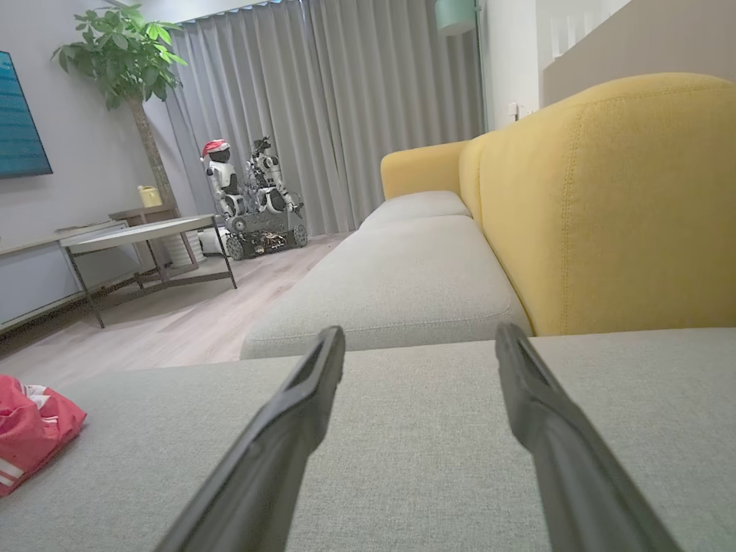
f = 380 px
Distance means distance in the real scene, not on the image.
Q: What's the spatial distance between the spot at pixel [184, 228] and the spot at pixel [98, 21]? Round it.
A: 77 in.
Q: Which object has the greater depth, the spot at pixel [96, 159] or the spot at pixel [184, 228]?
A: The spot at pixel [96, 159].
Q: How far off is the spot at pixel [98, 21] from whoever took this picture? Round it.
A: 117 in.
Q: Compute the depth of the spot at pixel [336, 263] in camera coordinates. Round it.
A: 43 in.
Q: Which has the larger distance to the camera, the spot at pixel [329, 287] or the spot at pixel [698, 179]?
A: The spot at pixel [329, 287].
Q: Quick one: depth of the spot at pixel [710, 294]? Round it.
A: 20 in.
